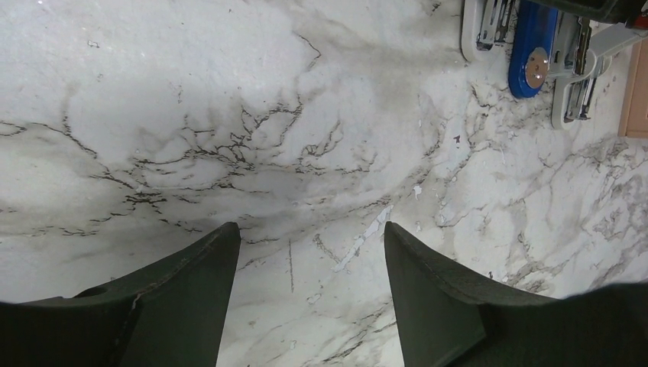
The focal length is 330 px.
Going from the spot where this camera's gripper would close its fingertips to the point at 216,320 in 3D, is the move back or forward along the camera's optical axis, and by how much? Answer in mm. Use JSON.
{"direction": "back", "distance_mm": 33}

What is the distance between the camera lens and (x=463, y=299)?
6.5cm

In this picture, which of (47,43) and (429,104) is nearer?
(47,43)

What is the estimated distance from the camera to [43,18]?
0.363 feet

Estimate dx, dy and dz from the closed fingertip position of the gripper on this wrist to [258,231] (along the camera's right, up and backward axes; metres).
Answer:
(-0.027, -0.003, -0.019)

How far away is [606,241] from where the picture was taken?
404mm

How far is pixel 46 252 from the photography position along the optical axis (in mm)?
125

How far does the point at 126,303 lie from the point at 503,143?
26.6 centimetres

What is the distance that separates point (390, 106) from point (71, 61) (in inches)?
5.84

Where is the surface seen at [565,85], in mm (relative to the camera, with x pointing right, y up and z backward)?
(192, 82, -263)

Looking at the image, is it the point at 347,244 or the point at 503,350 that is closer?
the point at 503,350

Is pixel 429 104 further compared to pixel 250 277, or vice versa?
pixel 429 104

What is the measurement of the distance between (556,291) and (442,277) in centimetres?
37.3

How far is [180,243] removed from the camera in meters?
0.150

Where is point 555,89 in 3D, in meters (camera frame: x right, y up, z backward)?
(0.190, 0.082, -0.273)

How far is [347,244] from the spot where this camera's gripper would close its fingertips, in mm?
56

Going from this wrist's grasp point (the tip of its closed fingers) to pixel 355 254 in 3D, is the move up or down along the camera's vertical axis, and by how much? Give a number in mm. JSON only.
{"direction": "down", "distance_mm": 23}

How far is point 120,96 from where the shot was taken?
0.126 metres

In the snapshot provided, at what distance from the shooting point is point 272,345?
0.188 meters

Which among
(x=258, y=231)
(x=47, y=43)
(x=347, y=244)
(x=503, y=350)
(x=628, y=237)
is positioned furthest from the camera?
(x=628, y=237)

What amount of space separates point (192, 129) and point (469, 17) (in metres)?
0.176

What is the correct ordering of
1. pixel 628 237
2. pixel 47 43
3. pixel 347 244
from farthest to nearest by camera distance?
pixel 628 237, pixel 347 244, pixel 47 43

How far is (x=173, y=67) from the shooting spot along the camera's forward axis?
13.3 cm

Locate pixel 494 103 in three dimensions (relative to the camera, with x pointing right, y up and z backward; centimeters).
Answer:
(12.1, 6.1, -23.8)

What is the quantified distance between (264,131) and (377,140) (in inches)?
2.70

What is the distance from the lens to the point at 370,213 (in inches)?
7.98

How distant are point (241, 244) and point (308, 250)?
3.9 centimetres
